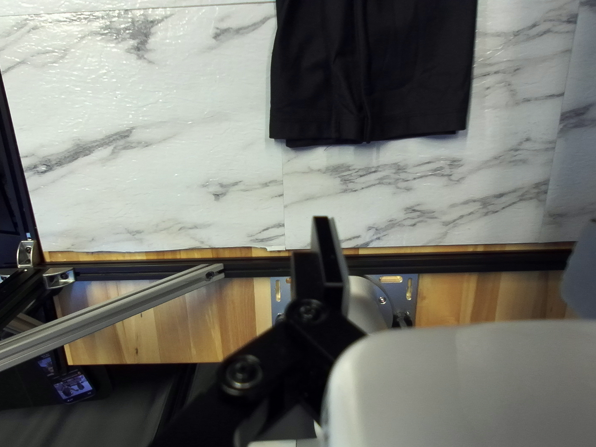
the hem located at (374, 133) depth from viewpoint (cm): 48.8
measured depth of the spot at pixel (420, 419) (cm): 6.6
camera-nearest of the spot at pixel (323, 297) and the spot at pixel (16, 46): spot at pixel (323, 297)
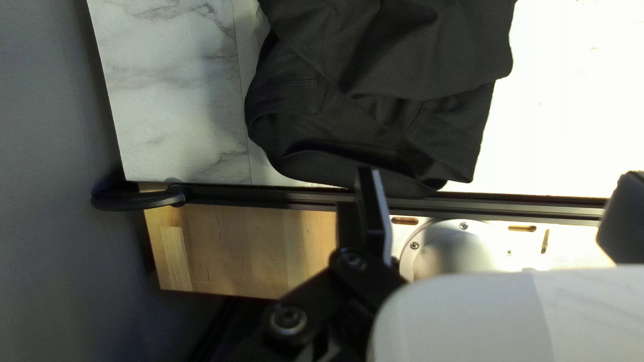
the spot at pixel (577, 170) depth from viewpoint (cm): 38.7
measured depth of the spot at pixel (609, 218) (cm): 14.2
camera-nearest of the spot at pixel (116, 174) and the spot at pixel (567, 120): spot at pixel (567, 120)
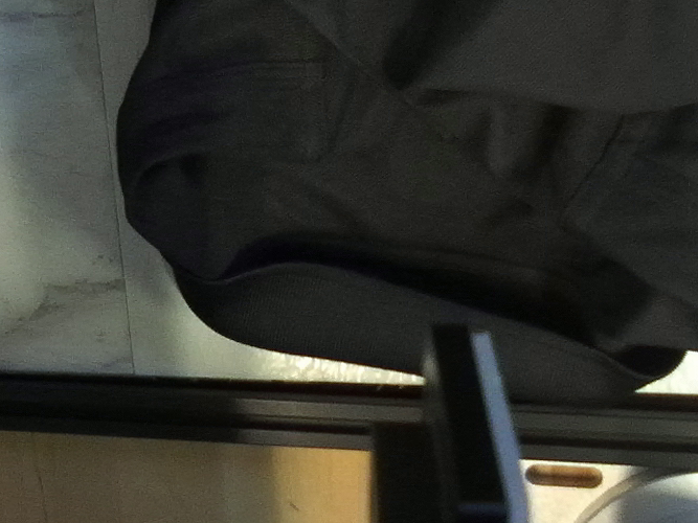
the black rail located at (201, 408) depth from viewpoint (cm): 44.0
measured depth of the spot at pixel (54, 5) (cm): 41.7
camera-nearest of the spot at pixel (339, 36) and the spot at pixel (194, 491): spot at pixel (339, 36)
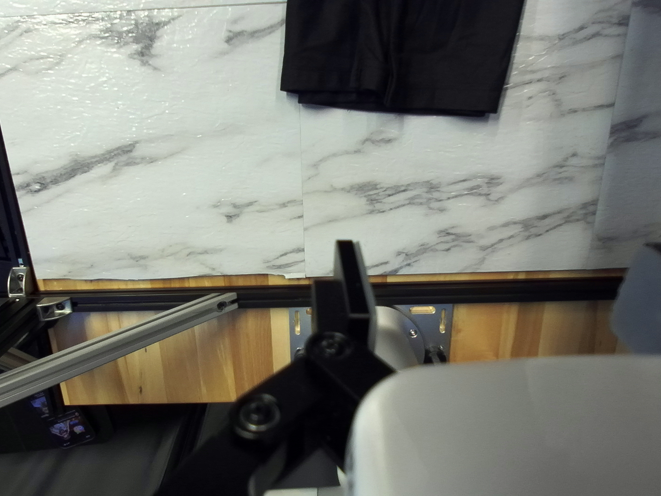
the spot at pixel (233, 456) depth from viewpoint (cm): 8.8
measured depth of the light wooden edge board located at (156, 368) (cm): 57.6
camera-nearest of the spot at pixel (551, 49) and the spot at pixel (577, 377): spot at pixel (577, 377)
